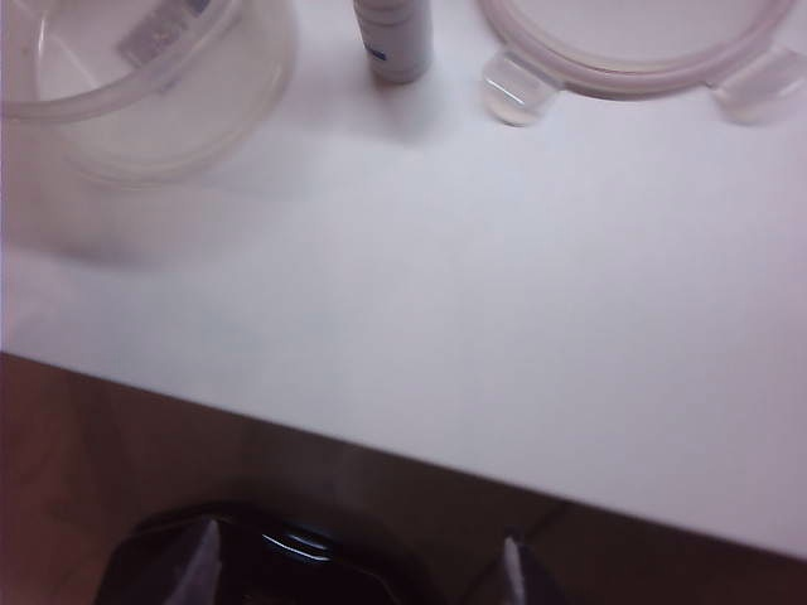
Prompt: Looking at this photo's reflection in a mirror, which side of the picture is the lid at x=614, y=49 on, right or left?
Response: Left

Prompt: Which side of the lid, left or right as the camera sees it, would you poke so that it slides farther from the bottle at x=396, y=25?
Response: Left

